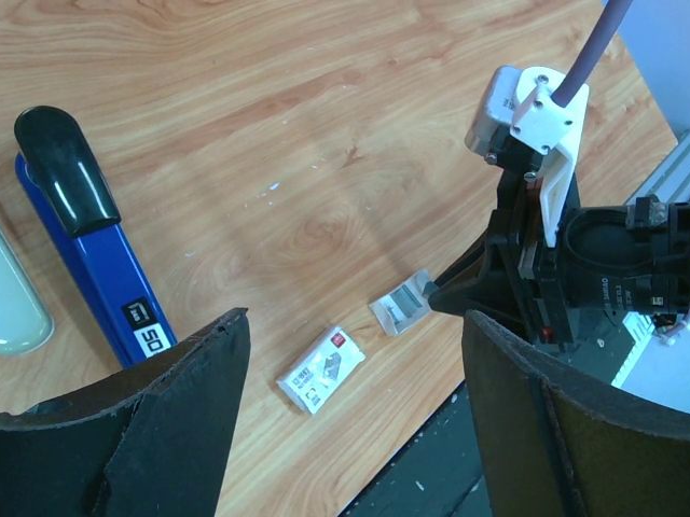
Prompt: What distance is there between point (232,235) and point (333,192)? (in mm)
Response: About 89 millimeters

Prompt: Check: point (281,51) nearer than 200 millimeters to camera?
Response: No

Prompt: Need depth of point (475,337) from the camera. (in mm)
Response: About 131 millimeters

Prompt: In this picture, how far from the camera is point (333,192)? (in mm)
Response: About 364 millimeters

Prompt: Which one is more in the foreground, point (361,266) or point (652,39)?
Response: Point (361,266)

